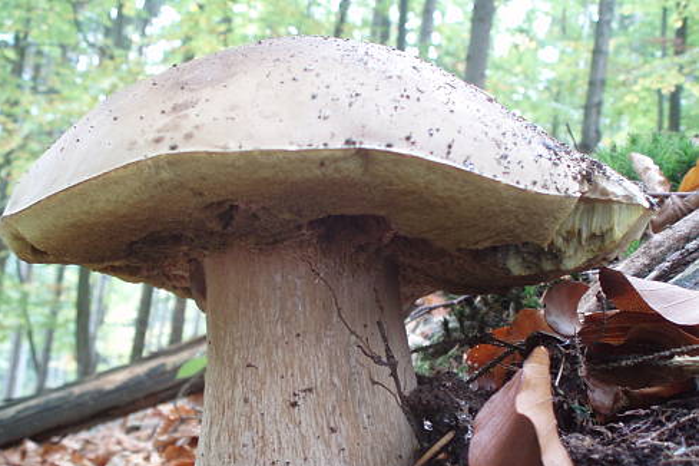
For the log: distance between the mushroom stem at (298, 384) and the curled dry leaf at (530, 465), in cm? ~10.4 cm
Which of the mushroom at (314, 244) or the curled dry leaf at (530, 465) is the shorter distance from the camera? the curled dry leaf
